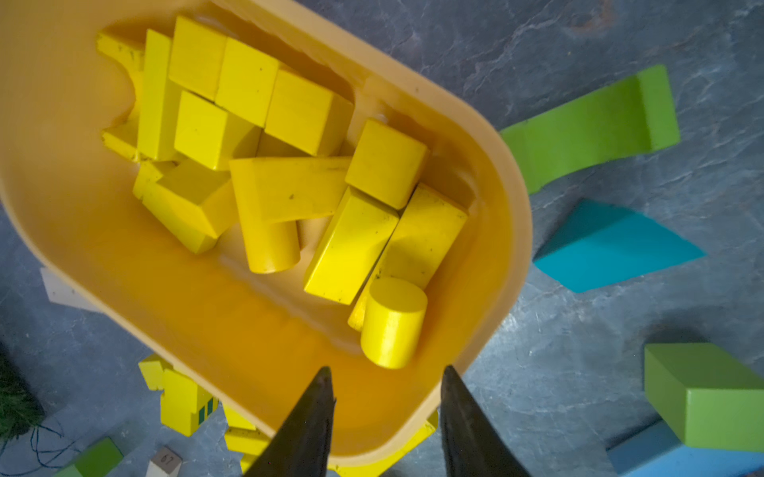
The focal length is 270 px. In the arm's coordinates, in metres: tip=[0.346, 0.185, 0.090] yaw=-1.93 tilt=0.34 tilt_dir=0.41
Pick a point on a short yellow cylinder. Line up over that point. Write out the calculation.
Short yellow cylinder: pixel (393, 322)
Going straight down, the gripper lands at: (401, 333)
Gap right in the picture ≈ -0.003 m
Gap up in the picture ≈ 0.005 m
Picture right, in the arm's axes = (cos(yaw), sin(yaw)) = (cos(-1.93), sin(-1.93)) = (-0.352, -0.936)
Picture up, in the arm's axes = (-sin(yaw), cos(yaw)) = (0.936, -0.352)
Move = gap right * picture right + gap up * picture up = -0.003 * (-0.352, -0.936) + 0.005 * (0.936, -0.352) = (0.006, 0.001) m
Goal = tip + move = (0.346, 0.185) + (0.006, 0.001) = (0.352, 0.186) m
Length of the move = sqrt(0.006^2 + 0.001^2) = 0.006 m
Lined up before the move (within 0.02 m)? 0.006 < 0.02, so yes
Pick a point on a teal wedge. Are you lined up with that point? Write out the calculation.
Teal wedge: pixel (612, 247)
Going straight down, the gripper lands at: (401, 333)
Gap right in the picture ≈ 0.087 m
Gap up in the picture ≈ 0.039 m
Picture right, in the arm's axes = (cos(yaw), sin(yaw)) = (cos(-1.93), sin(-1.93)) = (-0.352, -0.936)
Picture up, in the arm's axes = (-sin(yaw), cos(yaw)) = (0.936, -0.352)
Move = gap right * picture right + gap up * picture up = 0.087 * (-0.352, -0.936) + 0.039 * (0.936, -0.352) = (0.006, -0.095) m
Goal = tip + move = (0.346, 0.185) + (0.006, -0.095) = (0.352, 0.090) m
Length of the move = sqrt(0.006^2 + (-0.095)^2) = 0.095 m
Lined up (within 0.02 m)? 0.095 >= 0.02, so no
